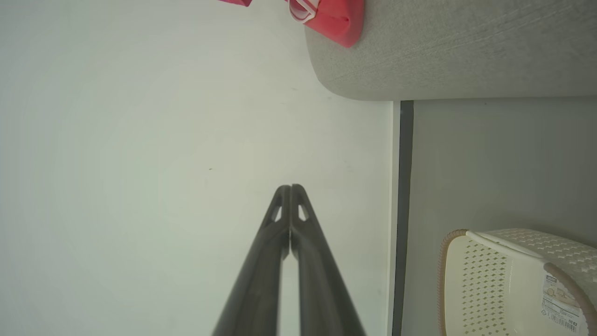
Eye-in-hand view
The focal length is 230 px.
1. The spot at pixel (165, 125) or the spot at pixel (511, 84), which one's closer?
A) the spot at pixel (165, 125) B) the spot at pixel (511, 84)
B
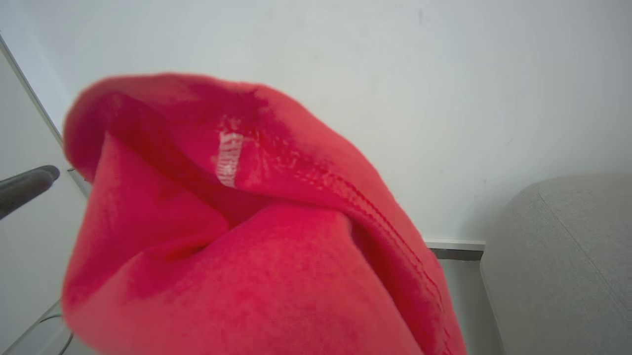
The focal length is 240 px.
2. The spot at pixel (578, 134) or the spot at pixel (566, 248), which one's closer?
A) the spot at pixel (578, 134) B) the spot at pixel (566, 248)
B
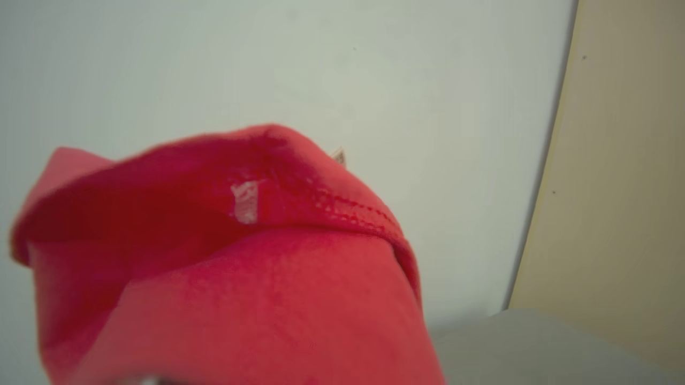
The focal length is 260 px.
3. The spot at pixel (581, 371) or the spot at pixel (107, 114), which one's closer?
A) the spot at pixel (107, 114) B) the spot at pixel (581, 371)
A
